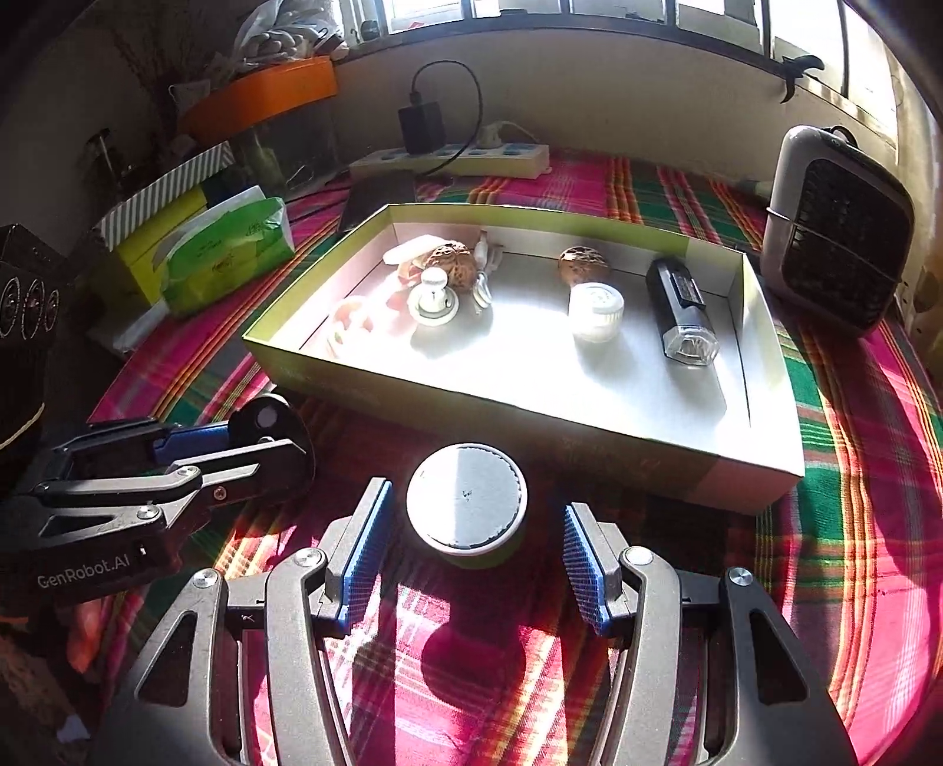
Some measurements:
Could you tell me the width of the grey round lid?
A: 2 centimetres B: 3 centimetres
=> B
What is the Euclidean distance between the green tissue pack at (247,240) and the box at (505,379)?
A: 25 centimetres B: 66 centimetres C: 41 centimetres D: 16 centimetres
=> A
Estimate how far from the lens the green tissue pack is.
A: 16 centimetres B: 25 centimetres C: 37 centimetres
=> B
